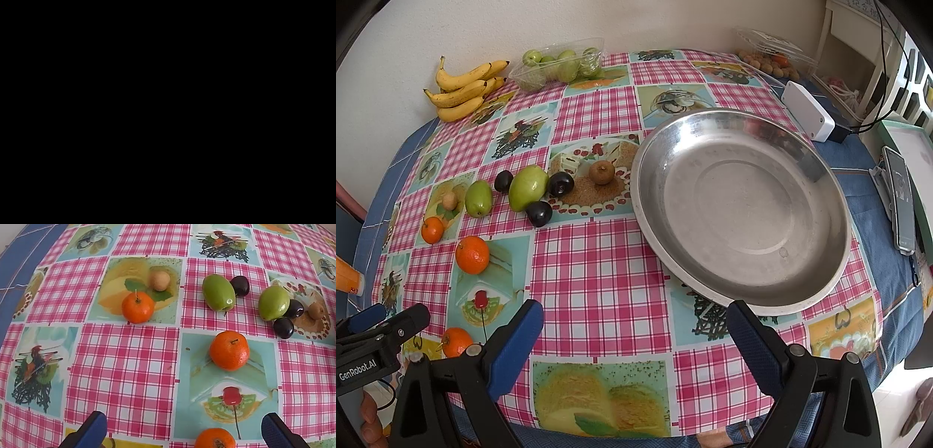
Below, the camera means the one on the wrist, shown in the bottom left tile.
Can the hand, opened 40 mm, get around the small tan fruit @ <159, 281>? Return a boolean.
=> True
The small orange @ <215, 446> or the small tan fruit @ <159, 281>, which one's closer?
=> small orange
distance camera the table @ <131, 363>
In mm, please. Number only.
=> 193
